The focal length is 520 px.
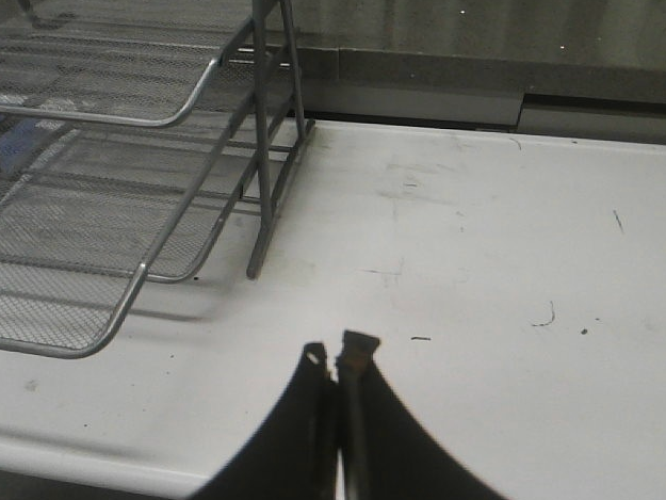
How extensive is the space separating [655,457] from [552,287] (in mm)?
153

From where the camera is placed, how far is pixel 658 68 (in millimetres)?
572

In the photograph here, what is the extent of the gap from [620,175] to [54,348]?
1.879ft

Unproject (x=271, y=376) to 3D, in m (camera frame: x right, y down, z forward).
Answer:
(-0.045, 0.093, 0.386)

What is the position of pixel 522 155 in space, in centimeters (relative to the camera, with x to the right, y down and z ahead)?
(22.2, -11.1, 61.7)

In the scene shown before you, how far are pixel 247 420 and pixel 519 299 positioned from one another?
0.243m

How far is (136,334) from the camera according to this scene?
0.413 metres

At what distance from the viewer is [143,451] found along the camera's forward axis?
342 millimetres

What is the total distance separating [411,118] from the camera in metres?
0.660

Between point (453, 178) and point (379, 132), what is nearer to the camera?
point (453, 178)

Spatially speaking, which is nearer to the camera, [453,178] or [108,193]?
[108,193]

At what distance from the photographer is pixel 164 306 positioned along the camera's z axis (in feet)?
1.429

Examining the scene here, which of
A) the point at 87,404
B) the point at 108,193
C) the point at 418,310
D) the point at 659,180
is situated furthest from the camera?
the point at 659,180

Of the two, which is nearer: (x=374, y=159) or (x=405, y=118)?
(x=374, y=159)

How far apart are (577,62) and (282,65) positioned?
32.3 cm

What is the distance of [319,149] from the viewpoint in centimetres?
62.2

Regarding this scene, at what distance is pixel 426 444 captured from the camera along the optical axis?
7.5cm

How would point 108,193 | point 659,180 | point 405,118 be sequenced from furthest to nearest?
point 405,118 → point 659,180 → point 108,193

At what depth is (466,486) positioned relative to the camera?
64 millimetres

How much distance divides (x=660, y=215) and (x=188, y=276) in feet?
1.515

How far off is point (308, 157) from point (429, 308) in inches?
10.13

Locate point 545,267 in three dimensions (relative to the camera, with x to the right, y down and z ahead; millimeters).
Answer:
(190, 15, 476)

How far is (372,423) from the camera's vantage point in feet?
0.262
